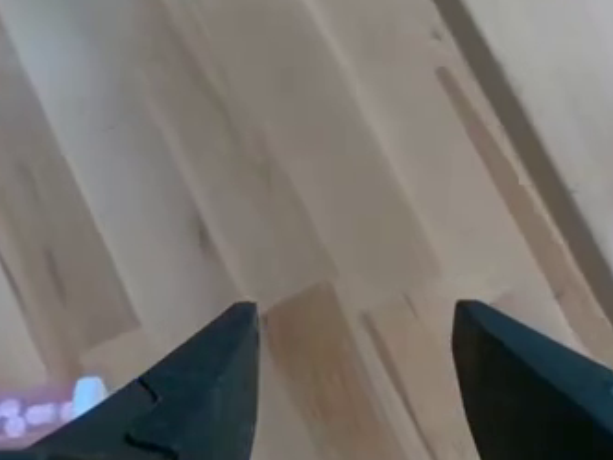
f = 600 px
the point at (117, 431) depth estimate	6.2 centimeters
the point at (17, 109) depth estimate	26.9 centimeters
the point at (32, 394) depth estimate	25.3 centimeters
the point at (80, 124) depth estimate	27.2 centimeters
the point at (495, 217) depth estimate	29.1 centimeters
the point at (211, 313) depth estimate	26.7 centimeters
